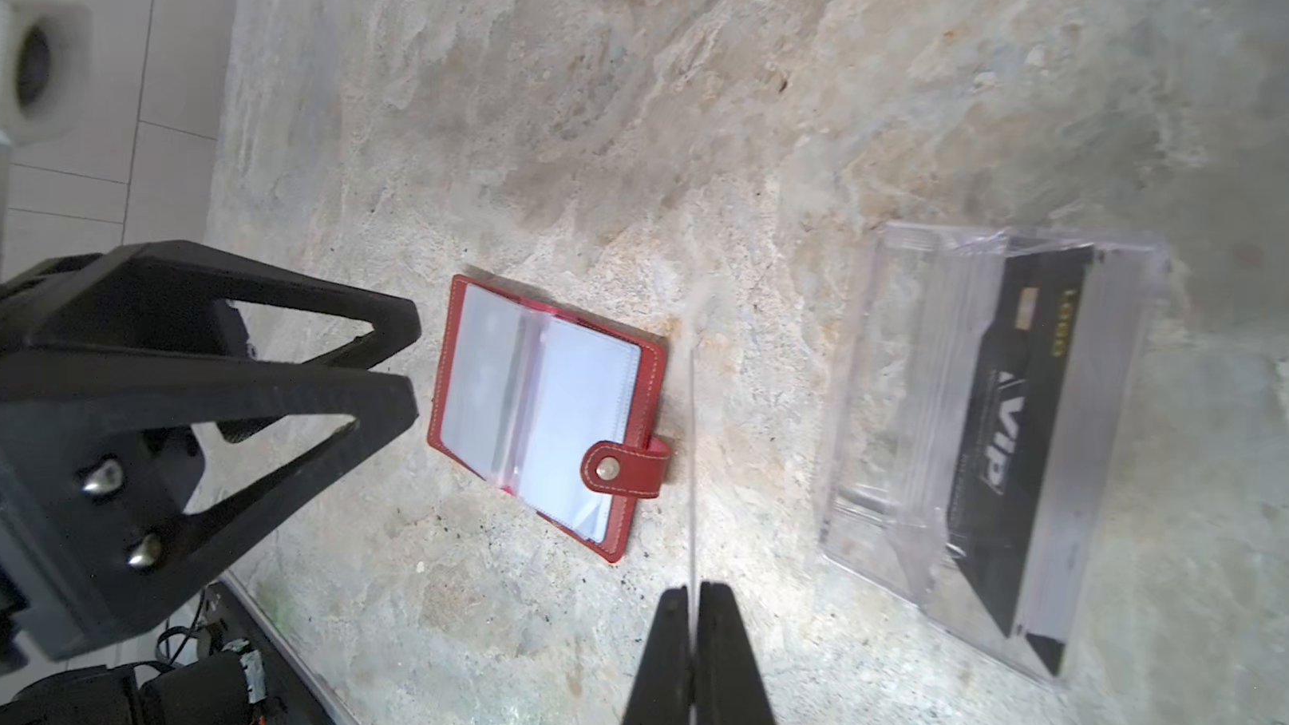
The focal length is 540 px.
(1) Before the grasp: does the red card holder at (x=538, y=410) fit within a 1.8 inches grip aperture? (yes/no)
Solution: no
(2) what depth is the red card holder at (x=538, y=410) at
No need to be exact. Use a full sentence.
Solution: The distance from the camera to the red card holder at (x=538, y=410) is 11 inches.
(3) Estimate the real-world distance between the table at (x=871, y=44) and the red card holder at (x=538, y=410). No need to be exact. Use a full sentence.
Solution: Measured point to point, the table at (x=871, y=44) and the red card holder at (x=538, y=410) are 9 inches apart.
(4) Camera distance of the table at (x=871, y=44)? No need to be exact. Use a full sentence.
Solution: The distance from the camera to the table at (x=871, y=44) comes out to 9 inches.
